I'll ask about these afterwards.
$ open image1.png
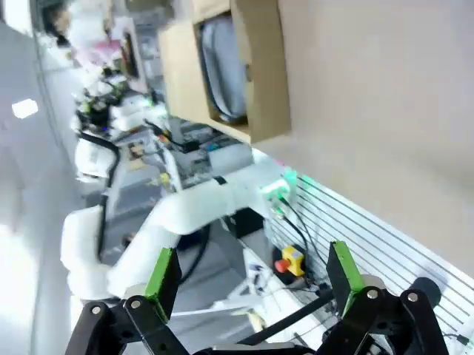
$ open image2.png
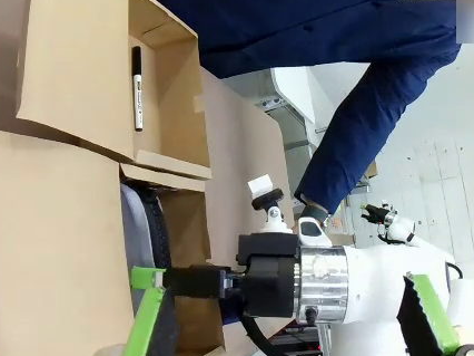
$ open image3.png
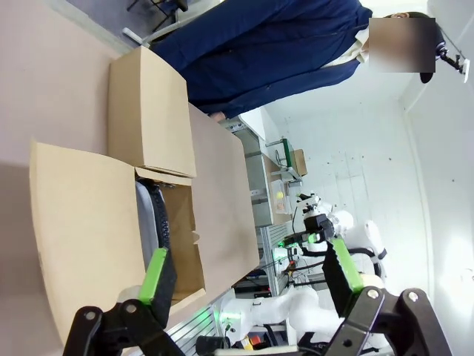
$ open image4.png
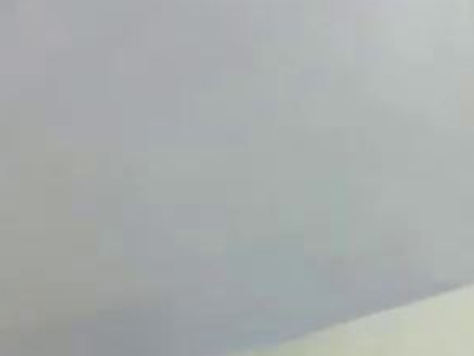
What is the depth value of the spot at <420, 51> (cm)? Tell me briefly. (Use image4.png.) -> Roughly 33.6 cm from the viewpoint.
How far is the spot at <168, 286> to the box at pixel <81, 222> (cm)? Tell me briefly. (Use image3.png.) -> Looks like 18.8 cm.
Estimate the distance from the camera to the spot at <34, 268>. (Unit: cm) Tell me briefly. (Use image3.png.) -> Depth: 26.8 cm.
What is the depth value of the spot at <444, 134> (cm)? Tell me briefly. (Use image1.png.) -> Approximately 22.3 cm.
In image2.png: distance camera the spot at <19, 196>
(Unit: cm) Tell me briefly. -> Close to 26.0 cm.
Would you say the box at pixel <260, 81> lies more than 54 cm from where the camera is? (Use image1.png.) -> no
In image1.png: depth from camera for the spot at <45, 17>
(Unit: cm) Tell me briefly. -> Approximately 372.8 cm.
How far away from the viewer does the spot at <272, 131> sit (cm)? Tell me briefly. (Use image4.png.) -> I'd estimate 30.3 cm.
